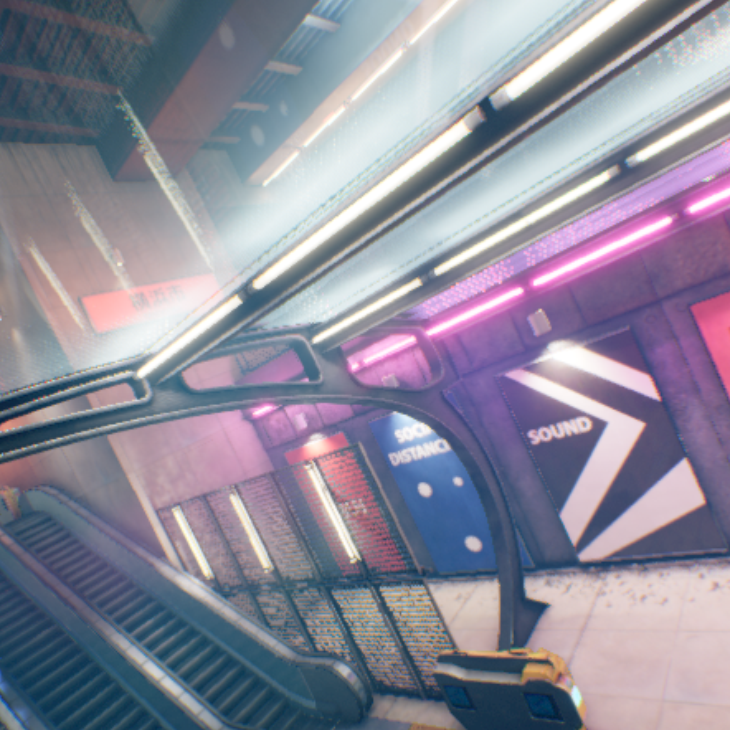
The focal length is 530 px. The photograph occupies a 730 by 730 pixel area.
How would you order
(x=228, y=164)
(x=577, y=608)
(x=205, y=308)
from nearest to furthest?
(x=577, y=608) → (x=205, y=308) → (x=228, y=164)

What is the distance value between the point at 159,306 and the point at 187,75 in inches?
232

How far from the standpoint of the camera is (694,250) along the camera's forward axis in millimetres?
8715

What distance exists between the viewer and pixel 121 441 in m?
13.0

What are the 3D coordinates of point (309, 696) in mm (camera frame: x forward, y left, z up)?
(10031, 1114, -6632)

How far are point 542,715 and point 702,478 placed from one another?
5125 millimetres

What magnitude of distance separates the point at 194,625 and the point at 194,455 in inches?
175

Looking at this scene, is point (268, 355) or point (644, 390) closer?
point (644, 390)

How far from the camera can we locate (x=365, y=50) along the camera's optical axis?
15989 mm

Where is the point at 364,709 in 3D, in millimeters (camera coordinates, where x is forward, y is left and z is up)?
(9635, 24, -6602)

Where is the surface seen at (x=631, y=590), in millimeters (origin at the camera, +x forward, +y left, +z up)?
(9845, -4964, -4244)

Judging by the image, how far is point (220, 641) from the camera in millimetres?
11469

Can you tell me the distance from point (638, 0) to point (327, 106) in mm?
16556

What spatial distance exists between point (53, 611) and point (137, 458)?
403 centimetres

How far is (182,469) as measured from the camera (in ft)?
45.8

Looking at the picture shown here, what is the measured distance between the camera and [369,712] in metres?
9.48

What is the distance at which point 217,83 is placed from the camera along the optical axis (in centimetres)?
1365

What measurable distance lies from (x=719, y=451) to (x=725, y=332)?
6.91ft

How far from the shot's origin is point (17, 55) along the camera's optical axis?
478 inches

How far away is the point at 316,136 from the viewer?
1887cm

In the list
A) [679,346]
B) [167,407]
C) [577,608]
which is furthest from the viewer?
[577,608]

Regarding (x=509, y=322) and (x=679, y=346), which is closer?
(x=679, y=346)

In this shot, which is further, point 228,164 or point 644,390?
point 228,164
